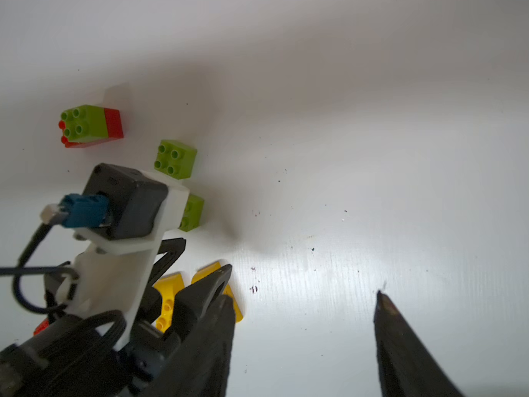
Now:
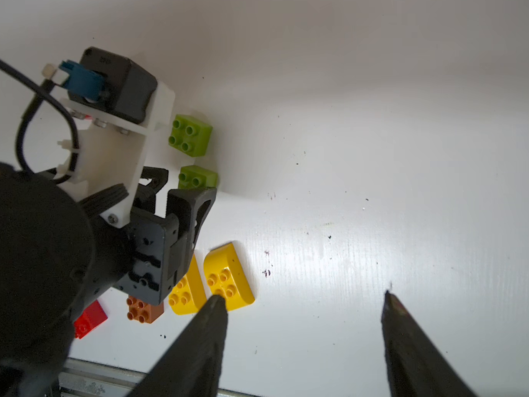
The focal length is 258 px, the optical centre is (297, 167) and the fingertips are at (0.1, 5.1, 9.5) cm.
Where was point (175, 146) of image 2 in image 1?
[161, 170]
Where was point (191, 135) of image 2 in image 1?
[176, 158]
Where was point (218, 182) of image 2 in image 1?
[203, 204]
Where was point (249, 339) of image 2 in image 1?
[240, 358]
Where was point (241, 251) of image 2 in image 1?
[228, 270]
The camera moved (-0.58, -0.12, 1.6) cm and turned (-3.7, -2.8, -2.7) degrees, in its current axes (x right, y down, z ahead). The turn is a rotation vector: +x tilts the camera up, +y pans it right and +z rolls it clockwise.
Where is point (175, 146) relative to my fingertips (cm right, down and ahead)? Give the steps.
In image 1: (161, 170)
Lens distortion: small
With the camera's turn undone = (161, 170) rotated by (3.7, 2.8, 2.7) degrees = (177, 147)
Disparity in x = 177 - 175 = 2 px, too small to triangulate
Estimated depth ≈ 26.2 cm
Right of the camera = (x - centre x) · depth / focal length = (175 - 297) · 26.2 / 258 = -12.4 cm
Down from the camera = (y - centre y) · depth / focal length = (146 - 167) · 26.2 / 258 = -2.1 cm
From the fingertips = (right, down, depth) - fingertips = (-12.4, -2.1, 26.2) - (0.1, 5.1, 9.5) = (-12.5, -7.2, 16.7) cm
Between the fingers? no
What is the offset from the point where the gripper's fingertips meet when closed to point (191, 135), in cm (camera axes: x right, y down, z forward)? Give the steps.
In image 1: (176, 158)
Lens distortion: small
With the camera's turn undone = (176, 158) rotated by (3.7, 2.8, 2.7) degrees = (191, 136)
Disparity in y = 136 - 135 = 1 px, too small to triangulate
Estimated depth ≈ 25.3 cm
Right of the camera ≈ -10.5 cm
Down from the camera ≈ -2.9 cm
From the fingertips = (right, down, depth) - fingertips = (-10.5, -2.9, 25.3) - (0.1, 5.1, 9.5) = (-10.6, -8.0, 15.8) cm
Between the fingers? no
